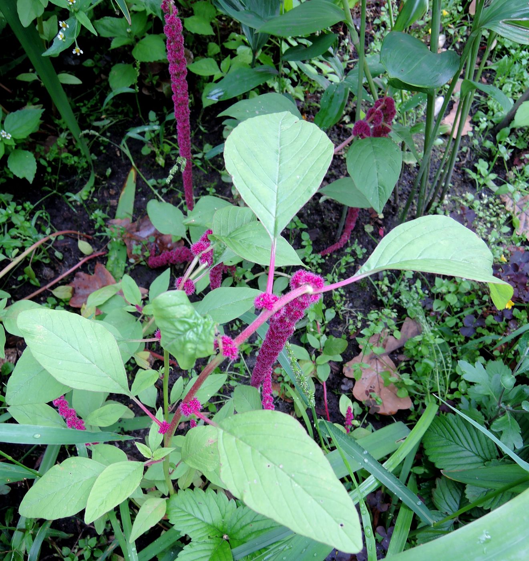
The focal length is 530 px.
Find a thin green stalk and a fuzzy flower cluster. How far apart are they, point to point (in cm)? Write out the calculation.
Thin green stalk: at (166, 418), depth ≈ 50.3 cm
Fuzzy flower cluster: at (283, 332), depth ≈ 42.4 cm
Difference across the image ≈ 13.9 cm
Depth difference = 50.3 - 42.4 = 7.9 cm
Total distance = √(difference across the image² + depth difference²) = √(13.9² + 7.9²) = 16.0 cm
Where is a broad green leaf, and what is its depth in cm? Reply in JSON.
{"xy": [438, 254], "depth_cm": 38.3}
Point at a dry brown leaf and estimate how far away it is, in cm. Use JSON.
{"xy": [143, 237], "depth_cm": 80.8}
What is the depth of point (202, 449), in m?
0.441
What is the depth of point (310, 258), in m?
0.777
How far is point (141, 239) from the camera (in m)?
0.801
